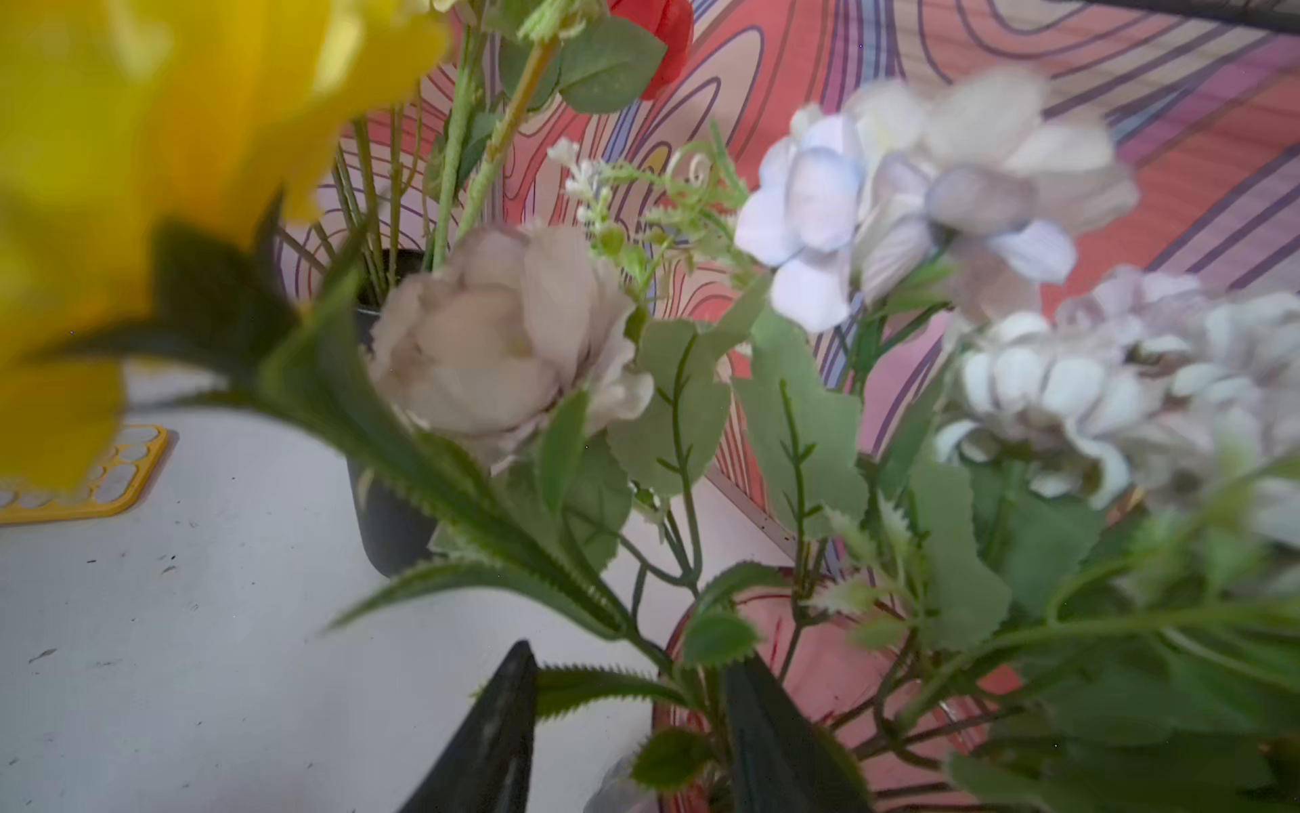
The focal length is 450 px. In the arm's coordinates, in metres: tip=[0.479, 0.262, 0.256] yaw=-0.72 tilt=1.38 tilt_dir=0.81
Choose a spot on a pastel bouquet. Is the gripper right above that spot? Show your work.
Pastel bouquet: pixel (896, 224)
Spot straight below the gripper: (616, 697)
Error right in the picture ~ 0.040 m
Error up in the picture ~ 0.055 m
Picture right, in the arm's axes = (cos(yaw), sin(yaw)) = (cos(-0.72), sin(-0.72)) = (0.752, -0.659)
Picture up, in the arm's axes = (-sin(yaw), cos(yaw)) = (0.659, 0.752)
Move = error right * picture right + error up * picture up = 0.040 * (0.752, -0.659) + 0.055 * (0.659, 0.752) = (0.066, 0.015) m
Goal = tip + move = (0.479, 0.262) + (0.066, 0.015) = (0.545, 0.277) m
Length of the move = sqrt(0.066**2 + 0.015**2) = 0.068 m
Lined up (within 0.02 m)? 0.068 >= 0.02, so no
